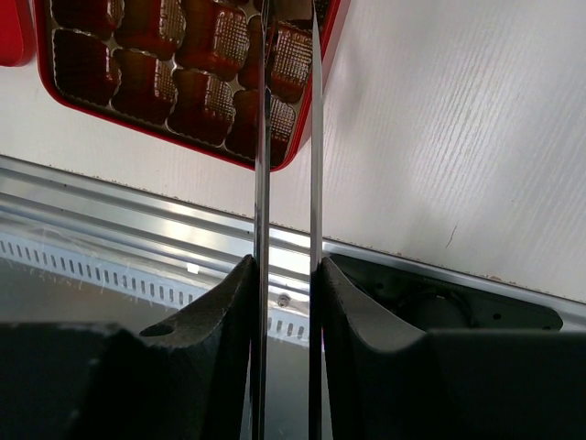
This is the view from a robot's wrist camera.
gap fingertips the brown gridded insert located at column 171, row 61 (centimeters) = 15.6
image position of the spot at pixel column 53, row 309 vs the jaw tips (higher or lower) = lower
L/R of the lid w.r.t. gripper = left
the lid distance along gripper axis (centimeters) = 22.2
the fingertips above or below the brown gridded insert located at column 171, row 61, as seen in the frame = below
